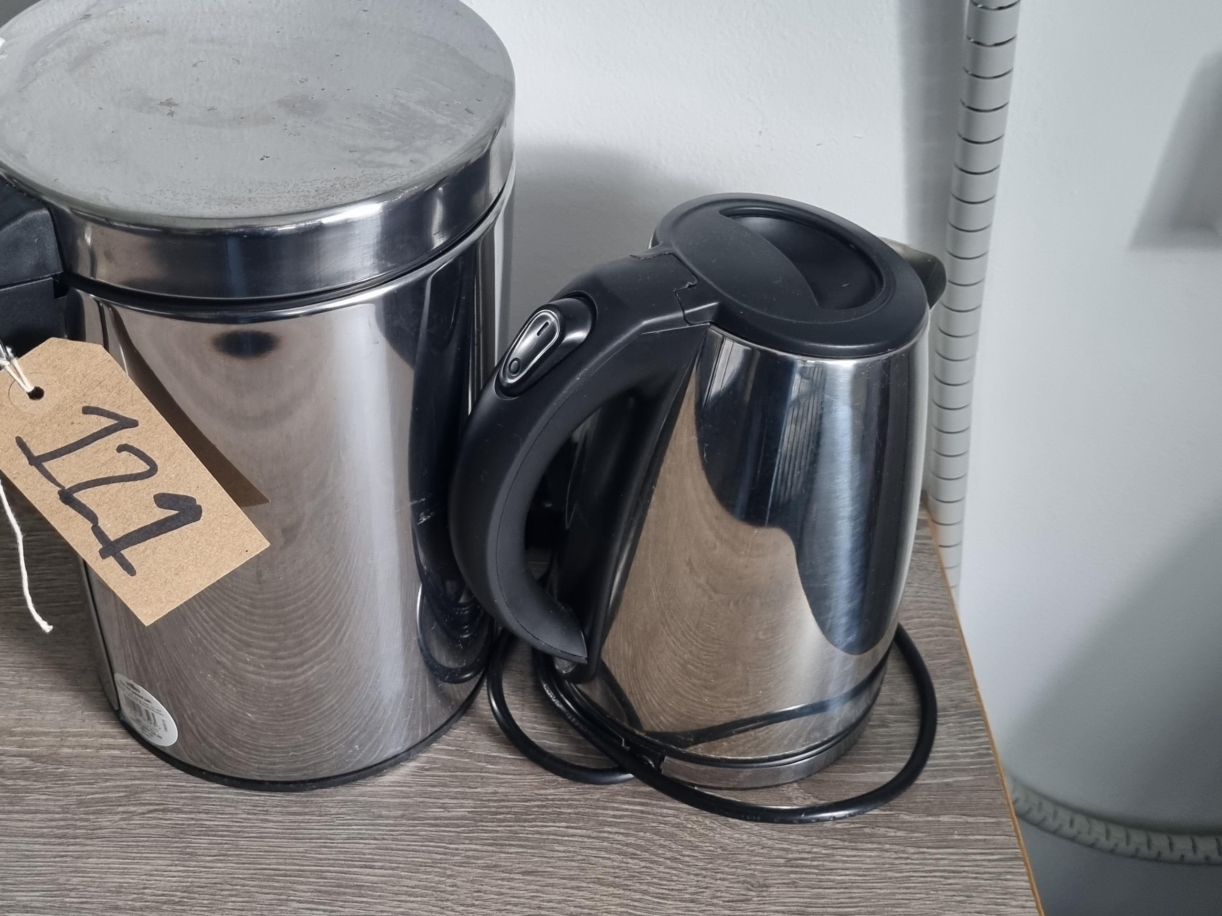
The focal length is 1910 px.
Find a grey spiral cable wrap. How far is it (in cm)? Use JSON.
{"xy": [972, 199], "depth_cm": 72.5}
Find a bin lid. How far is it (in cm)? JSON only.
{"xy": [248, 124], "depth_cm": 58.1}
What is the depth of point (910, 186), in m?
0.753
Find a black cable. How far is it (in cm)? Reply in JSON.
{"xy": [668, 784], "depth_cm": 68.7}
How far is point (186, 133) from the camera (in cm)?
57.6
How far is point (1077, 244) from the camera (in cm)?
77.1
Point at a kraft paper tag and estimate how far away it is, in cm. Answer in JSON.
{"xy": [113, 479], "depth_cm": 58.6}
